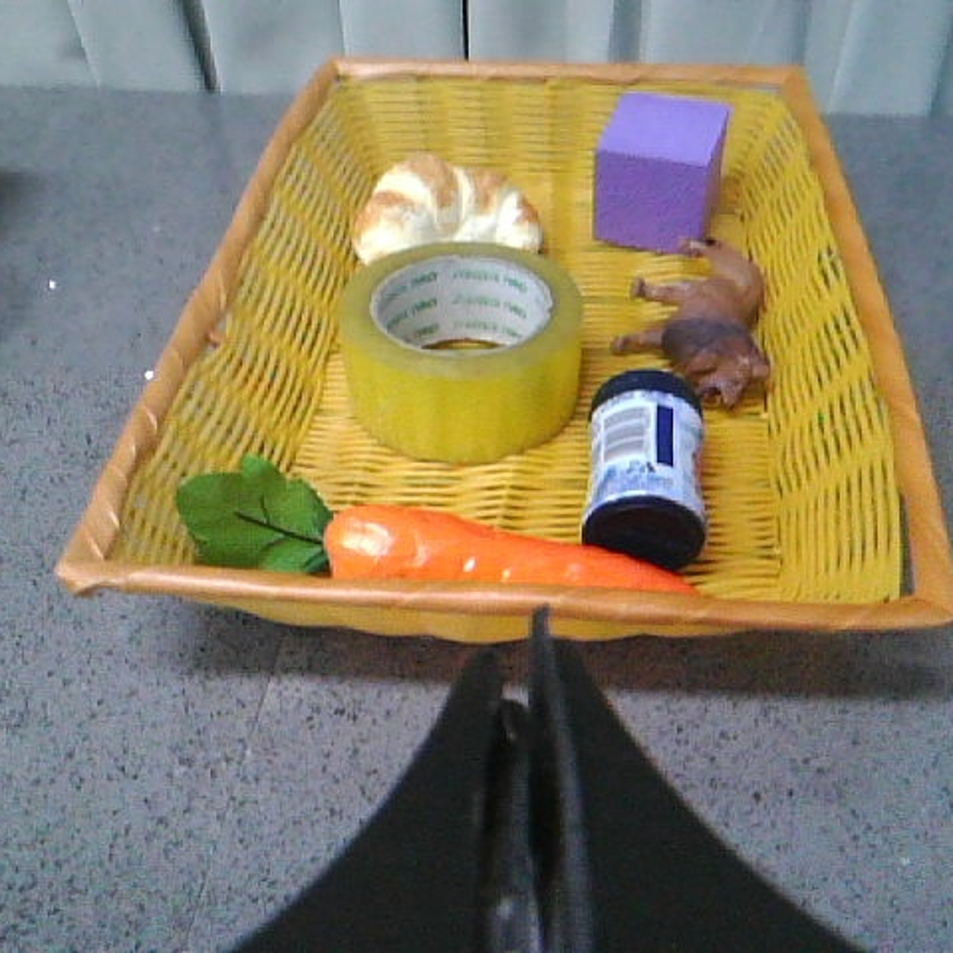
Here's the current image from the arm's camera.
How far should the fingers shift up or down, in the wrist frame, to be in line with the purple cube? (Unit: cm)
Up by 3.8 cm
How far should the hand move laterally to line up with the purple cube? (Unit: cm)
Right by 7.2 cm
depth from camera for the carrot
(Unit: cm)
35.0 cm
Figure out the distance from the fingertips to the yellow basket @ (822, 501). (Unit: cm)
29.1 cm
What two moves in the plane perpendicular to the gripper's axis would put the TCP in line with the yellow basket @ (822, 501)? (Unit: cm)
Right by 11.8 cm and down by 8.0 cm
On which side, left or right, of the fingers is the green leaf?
Left
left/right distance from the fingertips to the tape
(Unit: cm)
Left by 2.8 cm
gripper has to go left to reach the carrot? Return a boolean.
True
